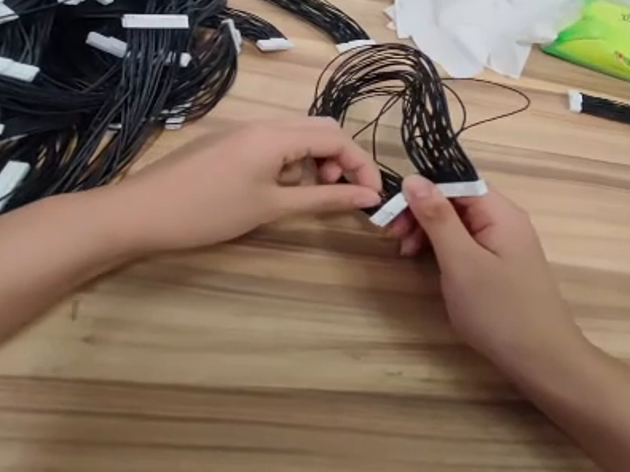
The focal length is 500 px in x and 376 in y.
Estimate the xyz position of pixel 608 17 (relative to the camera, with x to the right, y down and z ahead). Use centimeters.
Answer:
(27.2, -25.7, 39.5)

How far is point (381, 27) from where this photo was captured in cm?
38.0

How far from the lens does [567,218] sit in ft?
1.072

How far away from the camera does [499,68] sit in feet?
1.253

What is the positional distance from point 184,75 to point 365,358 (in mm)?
219

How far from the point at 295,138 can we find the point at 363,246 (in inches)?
3.59

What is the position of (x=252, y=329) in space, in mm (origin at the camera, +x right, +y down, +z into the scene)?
(-27, 50, 254)

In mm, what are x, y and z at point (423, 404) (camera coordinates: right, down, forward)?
(47, 89, 256)

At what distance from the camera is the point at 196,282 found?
0.259 m

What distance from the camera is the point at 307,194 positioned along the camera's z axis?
239 mm

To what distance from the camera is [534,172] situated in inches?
13.63

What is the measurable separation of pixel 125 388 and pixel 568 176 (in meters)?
0.306

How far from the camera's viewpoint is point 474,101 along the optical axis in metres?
0.352

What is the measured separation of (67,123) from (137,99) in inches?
1.42

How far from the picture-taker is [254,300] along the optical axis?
260 millimetres

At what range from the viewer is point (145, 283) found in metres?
0.252
